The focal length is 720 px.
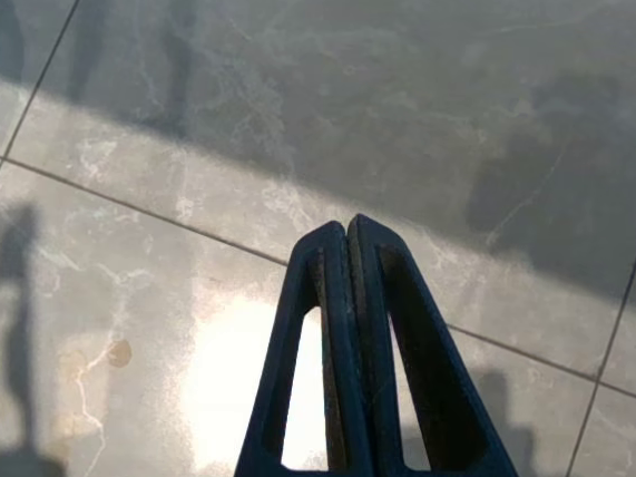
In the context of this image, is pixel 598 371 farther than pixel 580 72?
No

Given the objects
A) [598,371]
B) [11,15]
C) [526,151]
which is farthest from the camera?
[11,15]

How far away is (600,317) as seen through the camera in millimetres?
620

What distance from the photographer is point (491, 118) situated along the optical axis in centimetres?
66.6

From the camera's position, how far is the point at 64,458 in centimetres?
61.6

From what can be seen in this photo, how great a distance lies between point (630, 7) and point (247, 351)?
0.475 meters

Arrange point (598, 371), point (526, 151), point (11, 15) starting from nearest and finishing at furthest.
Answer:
1. point (598, 371)
2. point (526, 151)
3. point (11, 15)

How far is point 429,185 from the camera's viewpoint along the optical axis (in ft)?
2.150

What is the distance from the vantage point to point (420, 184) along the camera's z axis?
65.6 centimetres

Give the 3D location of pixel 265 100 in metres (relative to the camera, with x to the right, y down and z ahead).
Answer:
(-0.050, -0.128, 0.680)

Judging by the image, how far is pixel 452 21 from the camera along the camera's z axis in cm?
68.9

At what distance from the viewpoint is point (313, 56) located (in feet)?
2.256

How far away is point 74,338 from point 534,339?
1.338ft

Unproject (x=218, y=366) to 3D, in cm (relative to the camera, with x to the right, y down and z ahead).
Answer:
(-8.8, 11.4, 62.8)

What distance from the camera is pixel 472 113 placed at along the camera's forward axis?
2.192ft

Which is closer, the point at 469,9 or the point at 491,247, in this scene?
the point at 491,247

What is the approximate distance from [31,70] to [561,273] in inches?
20.97

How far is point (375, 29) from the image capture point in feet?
2.267

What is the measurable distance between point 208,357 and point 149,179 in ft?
0.574

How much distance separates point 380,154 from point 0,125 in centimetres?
36.6

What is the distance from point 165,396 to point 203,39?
13.36 inches

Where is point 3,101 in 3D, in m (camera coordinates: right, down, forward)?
(-0.306, -0.132, 0.690)

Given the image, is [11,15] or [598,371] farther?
[11,15]
